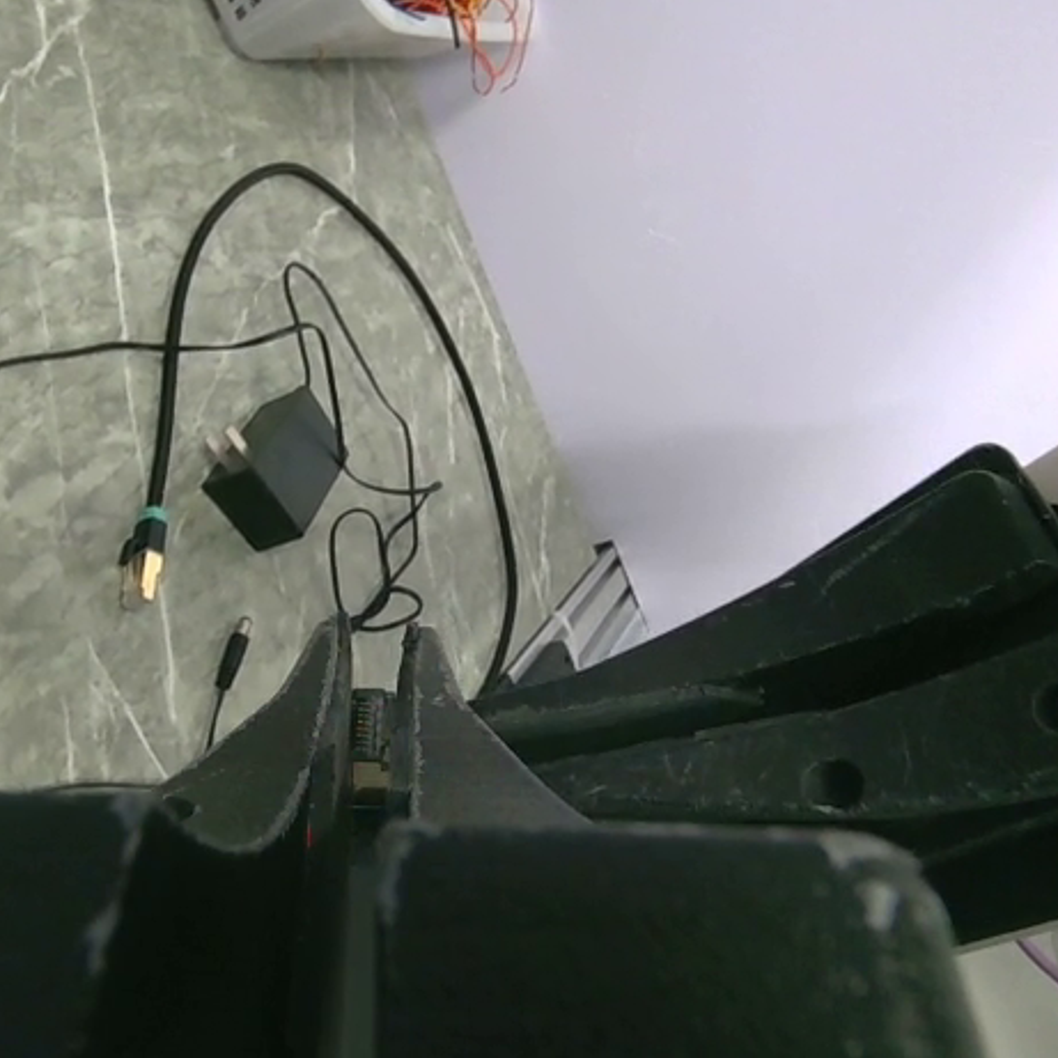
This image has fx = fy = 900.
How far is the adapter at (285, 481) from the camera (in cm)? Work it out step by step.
Physical span ≈ 5.9 cm
Endpoints: (245, 422), (312, 521)
Apparent span = √((312 - 245)² + (521 - 422)²) = 120 px
Depth = focal length · physical span / apparent span = 900 · 5.9 / 120 = 44.2 cm
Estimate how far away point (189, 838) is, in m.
0.040
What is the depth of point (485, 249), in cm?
79.7
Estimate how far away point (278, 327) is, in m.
0.495
